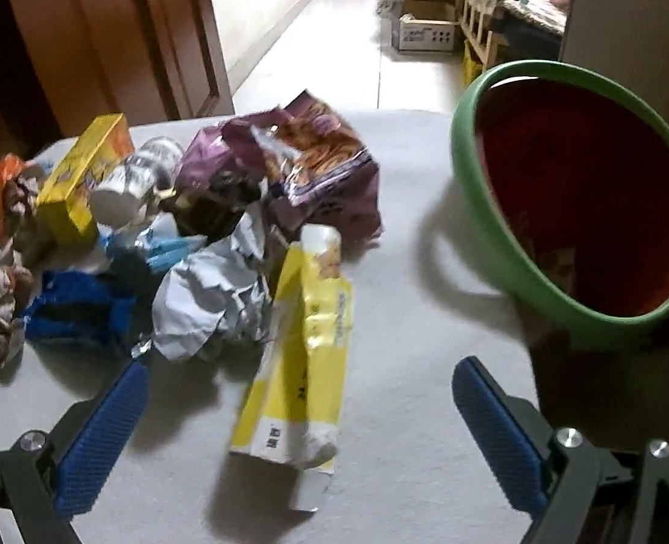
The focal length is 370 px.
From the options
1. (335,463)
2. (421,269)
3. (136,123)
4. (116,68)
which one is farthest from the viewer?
(136,123)

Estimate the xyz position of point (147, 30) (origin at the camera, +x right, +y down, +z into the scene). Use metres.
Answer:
(-0.363, -0.484, 0.558)

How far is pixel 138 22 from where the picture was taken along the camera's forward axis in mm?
524

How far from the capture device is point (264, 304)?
20.0 centimetres

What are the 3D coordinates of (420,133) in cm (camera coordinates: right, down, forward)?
(8.7, -13.5, 34.5)

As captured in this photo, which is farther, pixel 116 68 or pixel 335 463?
pixel 116 68

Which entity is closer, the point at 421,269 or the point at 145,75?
the point at 421,269

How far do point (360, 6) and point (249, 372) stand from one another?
109.50 inches

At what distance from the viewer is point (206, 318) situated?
178mm

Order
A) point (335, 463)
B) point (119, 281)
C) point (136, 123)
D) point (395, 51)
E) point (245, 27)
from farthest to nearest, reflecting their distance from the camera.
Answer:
point (395, 51)
point (245, 27)
point (136, 123)
point (119, 281)
point (335, 463)

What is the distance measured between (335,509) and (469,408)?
0.105m

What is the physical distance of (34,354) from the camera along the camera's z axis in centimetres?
20.4

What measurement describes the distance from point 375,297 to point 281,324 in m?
0.072

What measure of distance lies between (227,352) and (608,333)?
0.247 meters

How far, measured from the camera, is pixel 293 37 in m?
1.759

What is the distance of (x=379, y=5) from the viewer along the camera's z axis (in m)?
2.194

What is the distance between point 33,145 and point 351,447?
1.764 ft

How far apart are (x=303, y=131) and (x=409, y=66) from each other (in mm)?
1499

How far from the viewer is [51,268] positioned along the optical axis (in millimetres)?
251

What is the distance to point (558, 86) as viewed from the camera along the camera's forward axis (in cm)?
27.7

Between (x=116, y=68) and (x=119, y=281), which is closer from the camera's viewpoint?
(x=119, y=281)

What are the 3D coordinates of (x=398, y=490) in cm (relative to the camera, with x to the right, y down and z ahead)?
(3.5, 11.1, 16.4)

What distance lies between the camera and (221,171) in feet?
0.714
